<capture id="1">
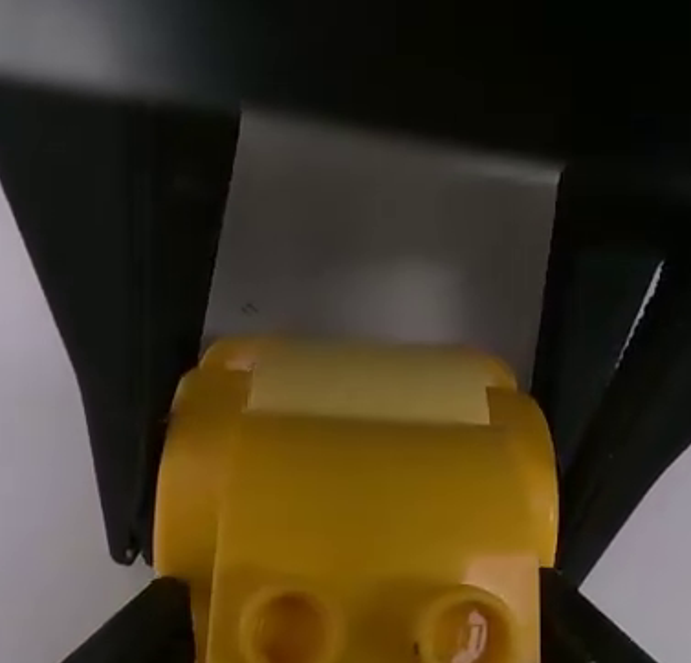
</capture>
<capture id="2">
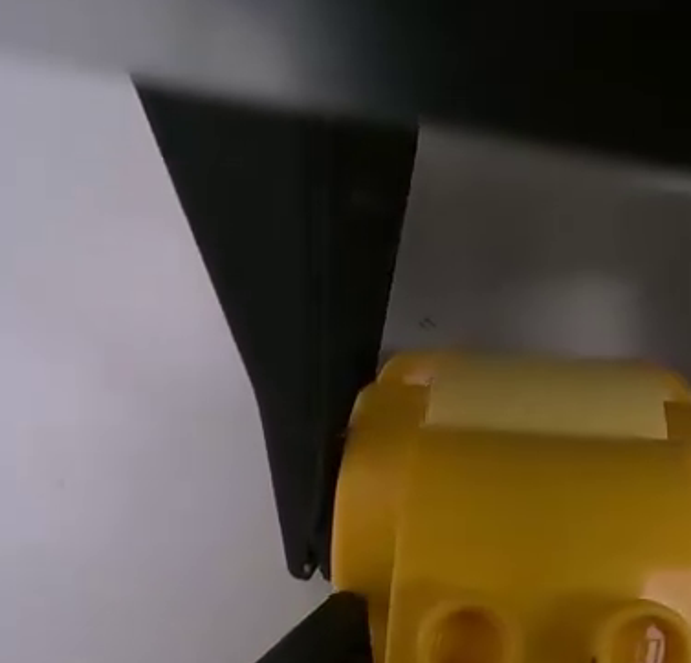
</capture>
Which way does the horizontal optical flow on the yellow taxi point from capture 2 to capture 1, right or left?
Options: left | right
left
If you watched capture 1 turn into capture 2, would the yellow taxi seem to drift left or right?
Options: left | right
right
